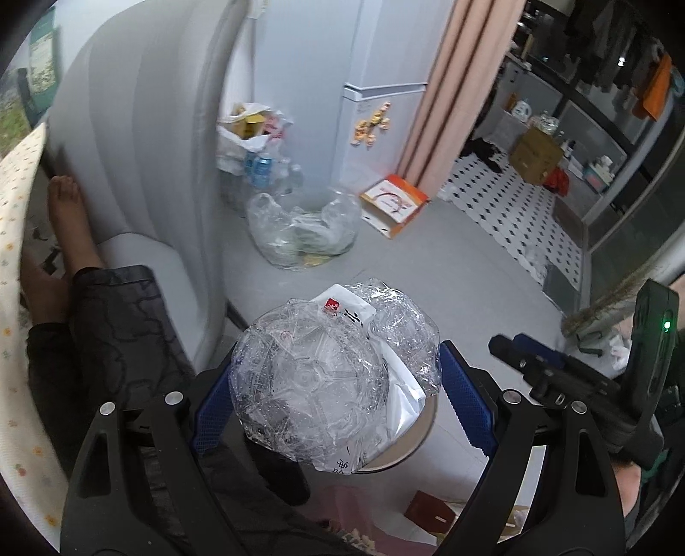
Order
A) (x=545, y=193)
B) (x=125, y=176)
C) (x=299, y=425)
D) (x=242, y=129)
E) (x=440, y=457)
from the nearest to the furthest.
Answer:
1. (x=299, y=425)
2. (x=125, y=176)
3. (x=440, y=457)
4. (x=242, y=129)
5. (x=545, y=193)

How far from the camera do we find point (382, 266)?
3.313ft

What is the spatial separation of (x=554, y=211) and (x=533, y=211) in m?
0.422

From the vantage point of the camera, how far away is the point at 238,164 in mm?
801

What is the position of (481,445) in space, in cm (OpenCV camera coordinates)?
(4.5, 5.5, 6.3)

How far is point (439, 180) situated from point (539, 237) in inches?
35.88

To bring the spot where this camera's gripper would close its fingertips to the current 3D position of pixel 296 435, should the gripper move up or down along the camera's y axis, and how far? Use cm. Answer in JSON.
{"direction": "down", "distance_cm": 2.7}

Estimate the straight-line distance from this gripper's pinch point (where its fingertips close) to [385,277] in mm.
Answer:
873

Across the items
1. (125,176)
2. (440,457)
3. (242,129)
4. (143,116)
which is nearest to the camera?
(143,116)

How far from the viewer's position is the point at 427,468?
2.094 ft

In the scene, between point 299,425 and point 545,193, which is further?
point 545,193

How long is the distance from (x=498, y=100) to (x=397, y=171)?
1.497 m

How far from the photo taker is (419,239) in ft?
3.677

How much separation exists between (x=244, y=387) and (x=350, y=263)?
2.979ft

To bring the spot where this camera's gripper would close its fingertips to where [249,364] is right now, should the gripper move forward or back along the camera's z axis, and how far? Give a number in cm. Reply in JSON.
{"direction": "back", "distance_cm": 3.6}

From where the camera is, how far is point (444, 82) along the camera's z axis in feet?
2.453

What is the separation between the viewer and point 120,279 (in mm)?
309

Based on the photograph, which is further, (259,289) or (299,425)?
(259,289)

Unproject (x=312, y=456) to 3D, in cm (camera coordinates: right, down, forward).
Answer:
(-1.1, 7.1, 8.4)

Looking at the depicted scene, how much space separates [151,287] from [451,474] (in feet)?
3.200

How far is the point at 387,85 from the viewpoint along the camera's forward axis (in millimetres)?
650

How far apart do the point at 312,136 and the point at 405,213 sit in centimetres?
48.2

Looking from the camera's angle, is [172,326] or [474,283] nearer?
[172,326]

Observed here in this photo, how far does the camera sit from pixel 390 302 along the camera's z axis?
12.1cm

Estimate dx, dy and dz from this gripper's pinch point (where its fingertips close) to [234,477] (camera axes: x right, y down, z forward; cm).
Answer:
(-11.6, 18.6, 7.2)

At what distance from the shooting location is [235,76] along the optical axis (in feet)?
2.443

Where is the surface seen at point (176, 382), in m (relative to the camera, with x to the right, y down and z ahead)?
(-0.210, 0.138, 0.265)
